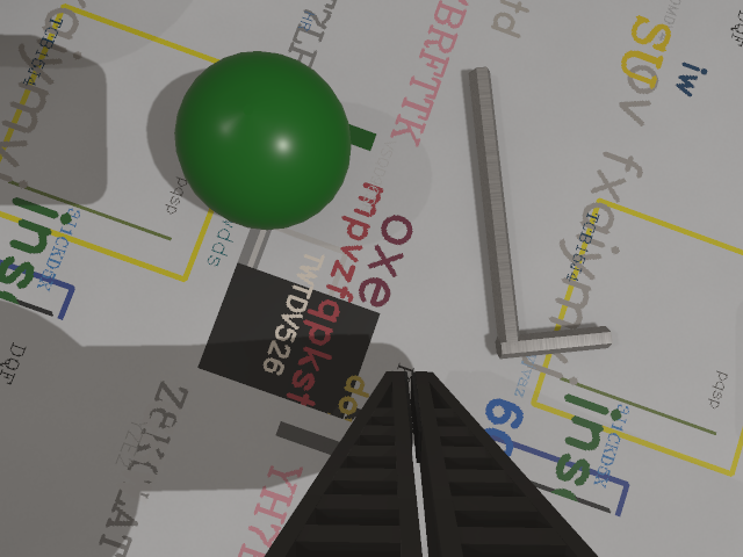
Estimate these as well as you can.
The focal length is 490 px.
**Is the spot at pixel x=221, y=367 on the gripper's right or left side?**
left

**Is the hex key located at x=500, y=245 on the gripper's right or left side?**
right

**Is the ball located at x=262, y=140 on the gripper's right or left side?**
left

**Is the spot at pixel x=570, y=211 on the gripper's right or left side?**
right

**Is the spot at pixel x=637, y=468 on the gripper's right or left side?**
right

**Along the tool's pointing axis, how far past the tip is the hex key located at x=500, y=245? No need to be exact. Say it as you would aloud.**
thirty millimetres

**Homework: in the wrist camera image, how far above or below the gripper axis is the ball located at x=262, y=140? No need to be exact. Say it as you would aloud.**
fifty-four millimetres up

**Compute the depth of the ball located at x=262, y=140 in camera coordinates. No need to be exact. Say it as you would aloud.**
ninety-six millimetres

